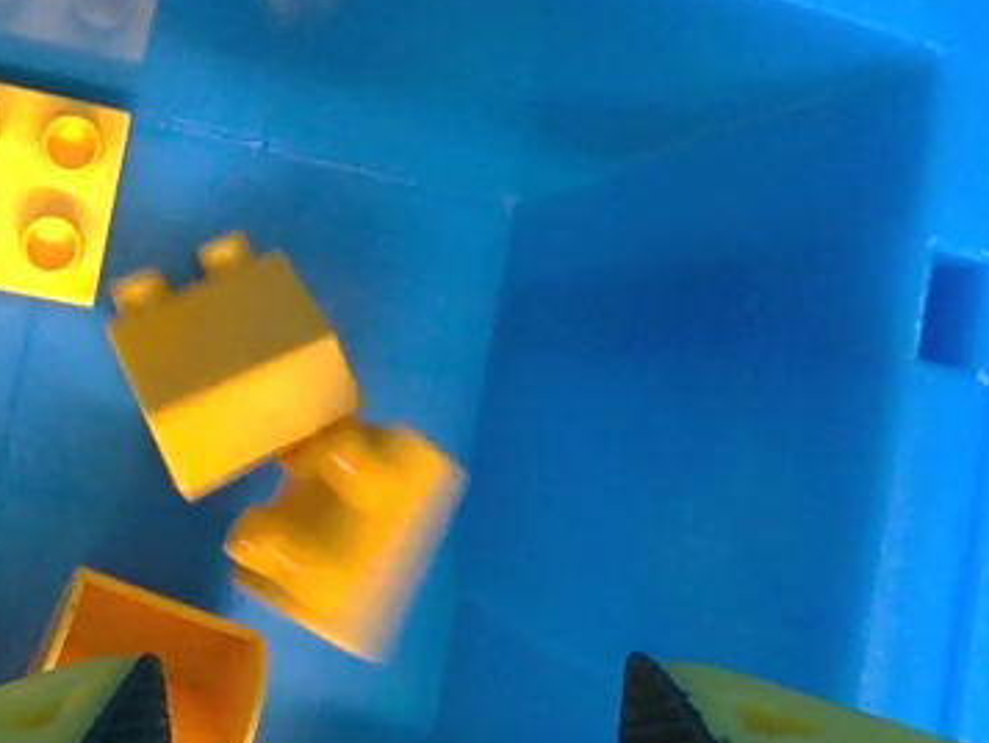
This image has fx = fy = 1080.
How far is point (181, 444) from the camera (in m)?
0.160
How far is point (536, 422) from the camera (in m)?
0.181
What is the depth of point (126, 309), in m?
0.172
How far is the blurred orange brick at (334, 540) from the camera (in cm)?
15.8
